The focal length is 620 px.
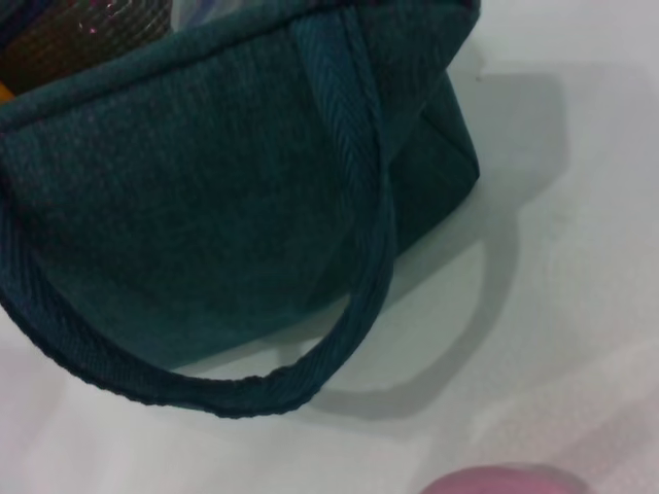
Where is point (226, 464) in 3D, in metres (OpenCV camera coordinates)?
(-0.053, 0.103, 0.300)

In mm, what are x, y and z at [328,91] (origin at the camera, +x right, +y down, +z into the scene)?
(-2, -48, 188)

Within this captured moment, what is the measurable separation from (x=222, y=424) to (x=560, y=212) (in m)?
0.20

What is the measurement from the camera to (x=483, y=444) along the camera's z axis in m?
0.26

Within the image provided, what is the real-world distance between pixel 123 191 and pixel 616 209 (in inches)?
8.65

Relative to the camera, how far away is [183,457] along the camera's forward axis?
313mm

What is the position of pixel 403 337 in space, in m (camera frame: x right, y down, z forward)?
(0.032, 0.042, 0.299)

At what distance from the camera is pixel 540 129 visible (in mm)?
331

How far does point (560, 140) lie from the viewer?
1.059ft

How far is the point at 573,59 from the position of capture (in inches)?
13.65

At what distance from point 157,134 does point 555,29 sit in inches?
10.38

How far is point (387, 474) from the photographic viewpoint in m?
0.27

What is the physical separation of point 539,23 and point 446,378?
22.2 centimetres

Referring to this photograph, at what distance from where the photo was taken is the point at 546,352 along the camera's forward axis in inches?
10.73

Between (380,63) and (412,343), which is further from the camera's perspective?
(412,343)

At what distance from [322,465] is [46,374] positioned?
18.6cm

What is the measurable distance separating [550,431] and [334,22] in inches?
7.06

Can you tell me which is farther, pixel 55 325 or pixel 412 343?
pixel 412 343

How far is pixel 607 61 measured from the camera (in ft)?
1.11

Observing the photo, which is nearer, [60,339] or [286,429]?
[60,339]

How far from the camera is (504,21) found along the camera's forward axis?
0.38 metres
